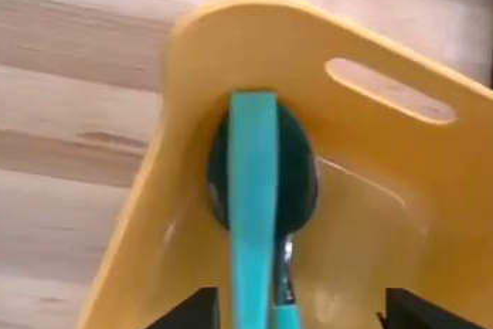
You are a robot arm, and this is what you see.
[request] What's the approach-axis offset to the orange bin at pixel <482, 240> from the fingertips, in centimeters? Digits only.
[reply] 7.5
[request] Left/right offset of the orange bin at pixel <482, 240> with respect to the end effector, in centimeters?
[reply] 7.7 right
